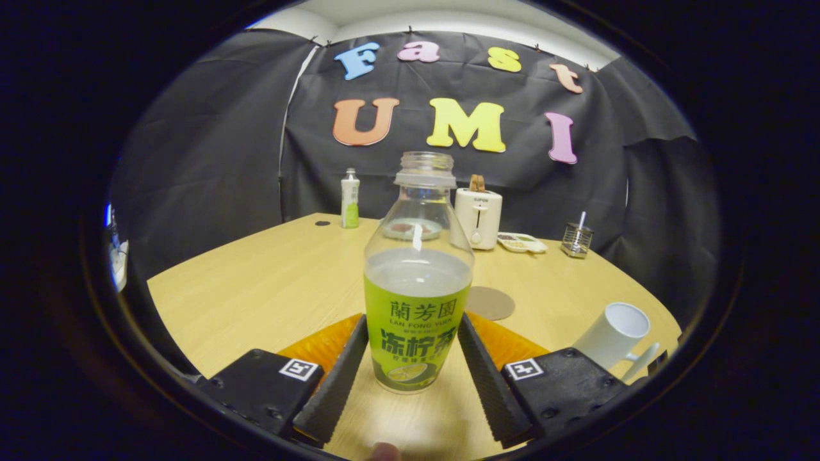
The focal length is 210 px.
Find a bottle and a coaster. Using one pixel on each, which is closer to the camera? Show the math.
Bottle: pixel (419, 258), depth ≈ 9.7 cm
Coaster: pixel (491, 303), depth ≈ 26.3 cm
Depths: 9.7 < 26.3
Closer: bottle
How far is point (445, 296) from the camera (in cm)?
9.4
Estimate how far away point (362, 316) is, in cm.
13.1
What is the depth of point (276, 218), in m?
0.801
